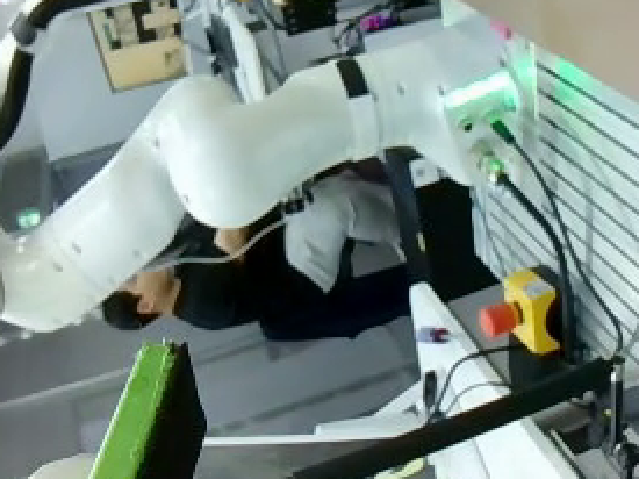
How far does the surface at (205, 105) lie from the point of view of this shot?
1) 0.59 metres
2) 0.84 metres
Answer:
2) 0.84 metres
Do you think the surface at (80, 431) or the surface at (200, 296) is closer to the camera?
1) the surface at (200, 296)
2) the surface at (80, 431)
Answer:
1) the surface at (200, 296)
At what distance from the camera does the surface at (570, 110) appear?
1) 1.80 metres
2) 0.82 metres
3) 3.93 metres
4) 0.37 metres
Answer:
2) 0.82 metres
Camera-to-surface at (442, 238) range?
1) 2.42 metres
2) 4.38 metres
Answer:
1) 2.42 metres
The surface at (224, 424) closer than the surface at (207, 282)?
1) Yes
2) No
Answer:
2) No
I'm wondering how far the surface at (80, 431) is from the surface at (205, 105).
1) 3.46 metres
2) 5.92 metres
Answer:
1) 3.46 metres
